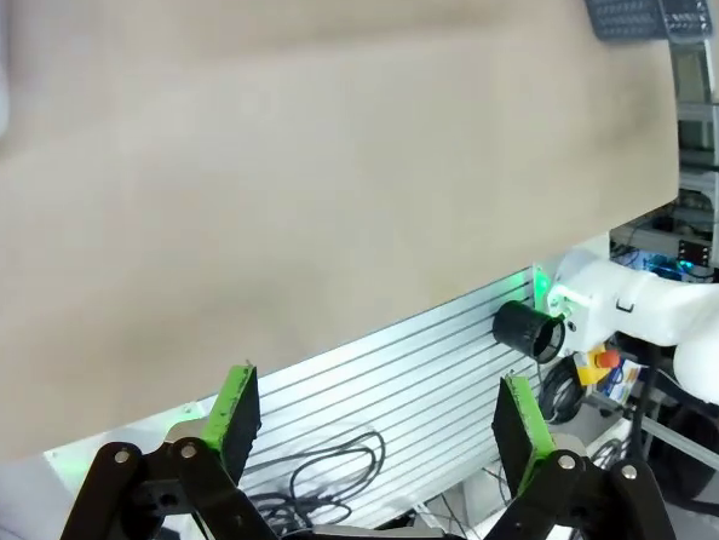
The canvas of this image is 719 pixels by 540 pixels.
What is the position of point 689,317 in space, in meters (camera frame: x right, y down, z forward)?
(0.528, 0.075, 0.560)

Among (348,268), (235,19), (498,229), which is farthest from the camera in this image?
(498,229)

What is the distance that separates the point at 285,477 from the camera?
0.62 meters

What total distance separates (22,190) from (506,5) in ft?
1.78

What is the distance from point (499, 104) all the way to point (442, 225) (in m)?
0.16

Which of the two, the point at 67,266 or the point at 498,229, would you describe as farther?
the point at 498,229

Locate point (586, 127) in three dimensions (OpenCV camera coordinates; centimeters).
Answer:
(32.0, -20.1, 54.0)

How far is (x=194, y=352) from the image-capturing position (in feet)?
1.26

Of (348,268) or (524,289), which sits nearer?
(348,268)

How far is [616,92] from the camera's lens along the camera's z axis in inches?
21.95

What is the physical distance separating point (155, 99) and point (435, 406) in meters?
0.63

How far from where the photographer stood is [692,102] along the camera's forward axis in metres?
1.28

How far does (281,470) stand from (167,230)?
17.24 inches

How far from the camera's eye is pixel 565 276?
2.441ft

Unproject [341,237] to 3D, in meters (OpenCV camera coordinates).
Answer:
(-0.017, -0.031, 0.422)

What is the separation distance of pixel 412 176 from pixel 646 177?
1.620 ft

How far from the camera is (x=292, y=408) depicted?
60.7 centimetres

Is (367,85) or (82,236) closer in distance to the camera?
(82,236)

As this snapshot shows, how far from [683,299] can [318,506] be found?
690mm

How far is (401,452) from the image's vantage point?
724mm

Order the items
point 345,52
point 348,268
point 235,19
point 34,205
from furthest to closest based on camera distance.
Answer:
point 348,268, point 345,52, point 235,19, point 34,205

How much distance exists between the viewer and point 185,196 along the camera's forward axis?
350 mm

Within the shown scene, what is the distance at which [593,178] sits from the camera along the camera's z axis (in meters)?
0.57
